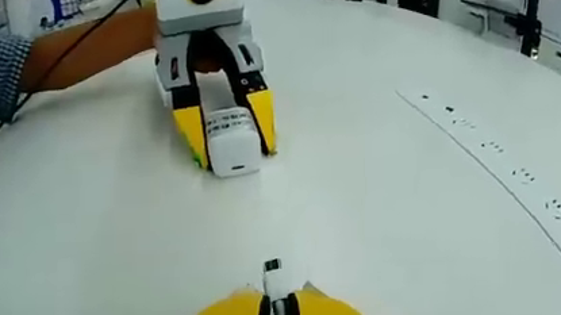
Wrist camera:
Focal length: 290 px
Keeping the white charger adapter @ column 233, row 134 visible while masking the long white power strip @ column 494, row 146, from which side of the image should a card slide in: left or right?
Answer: Right
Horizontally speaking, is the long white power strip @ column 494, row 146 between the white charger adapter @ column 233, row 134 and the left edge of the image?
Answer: No
